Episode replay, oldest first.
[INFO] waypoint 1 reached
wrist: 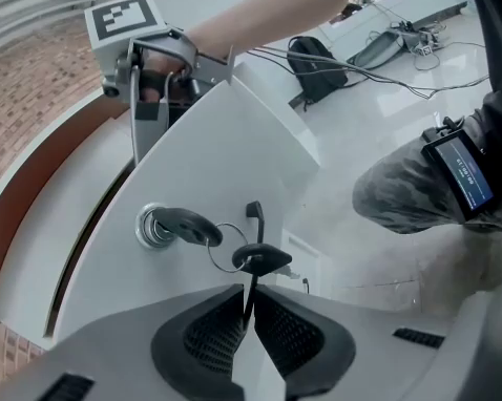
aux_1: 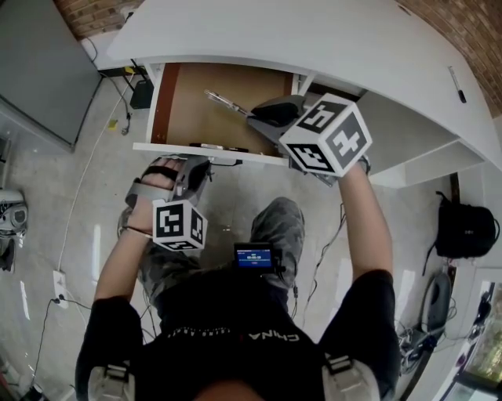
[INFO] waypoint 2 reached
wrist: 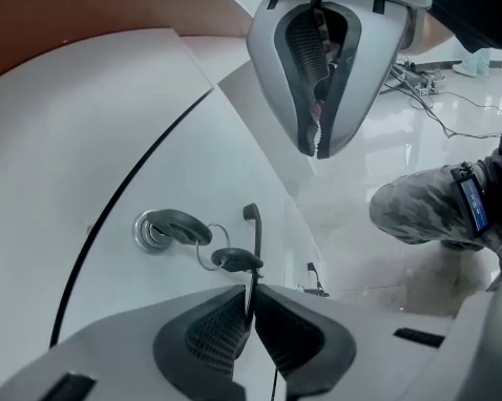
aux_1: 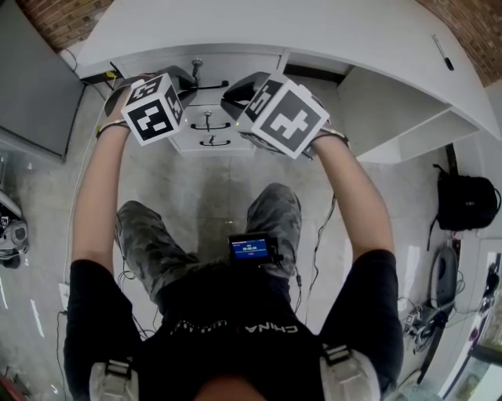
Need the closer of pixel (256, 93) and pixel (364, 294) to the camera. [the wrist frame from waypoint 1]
pixel (364, 294)
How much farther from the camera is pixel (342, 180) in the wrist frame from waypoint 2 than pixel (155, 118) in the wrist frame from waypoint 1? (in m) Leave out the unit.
0.658
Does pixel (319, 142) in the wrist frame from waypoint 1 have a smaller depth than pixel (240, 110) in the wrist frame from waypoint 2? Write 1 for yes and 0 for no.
0
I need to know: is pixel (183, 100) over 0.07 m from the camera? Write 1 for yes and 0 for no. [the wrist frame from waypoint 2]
1
